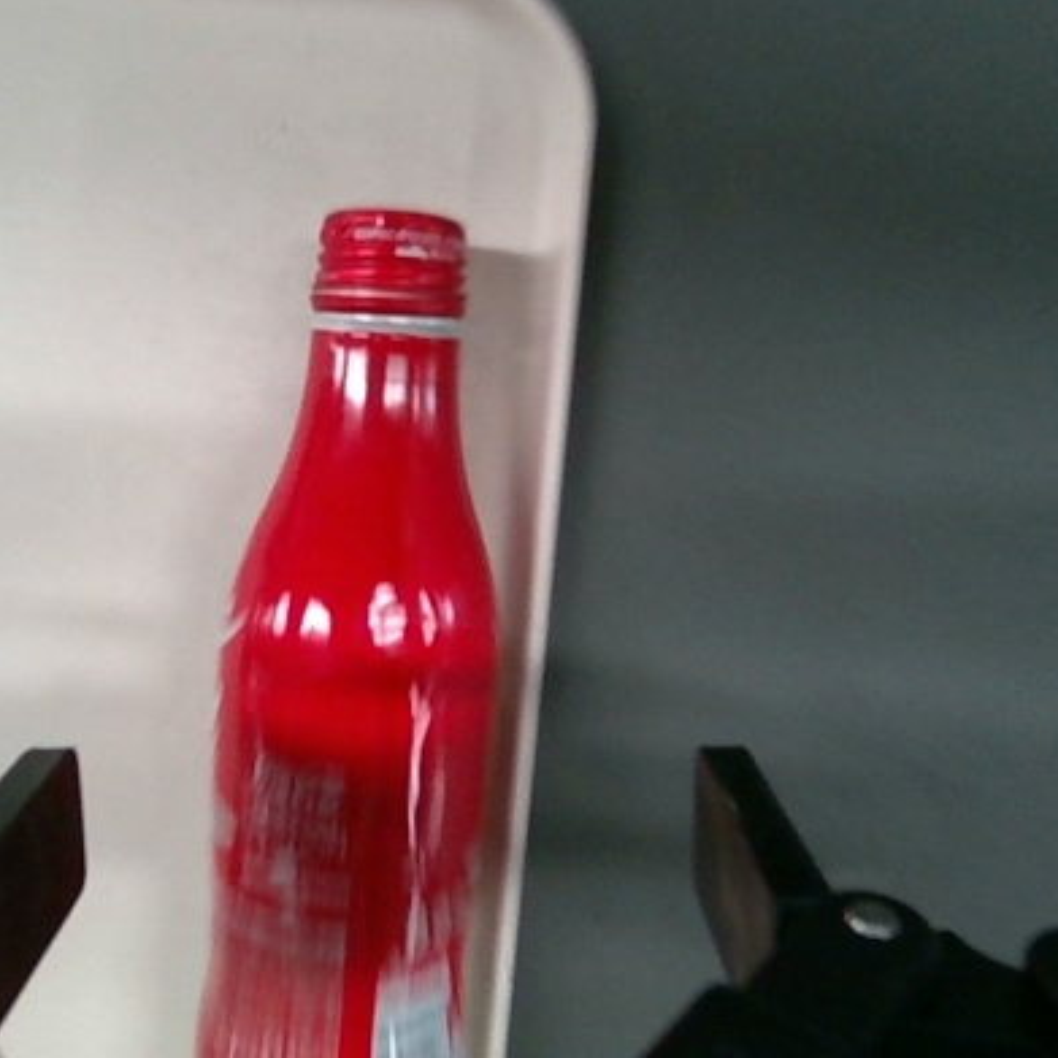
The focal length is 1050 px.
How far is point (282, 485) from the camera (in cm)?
21.9
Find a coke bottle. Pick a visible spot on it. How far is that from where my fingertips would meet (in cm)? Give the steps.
Where the fingertips would meet: pixel (377, 768), depth ≈ 15.5 cm
Coke bottle: pixel (355, 775), depth ≈ 20.2 cm
Ahead = object depth - fingertip depth = 20.2 - 15.5 = 4.7 cm
Right of the fingertips ≈ -0.7 cm
Down from the fingertips ≈ 1.8 cm
Total distance = √(ahead² + right² + down²) = √(4.7² + (-0.7)² + 1.8²) = 5.1 cm
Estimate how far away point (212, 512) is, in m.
0.24
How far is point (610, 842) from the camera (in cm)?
24.3
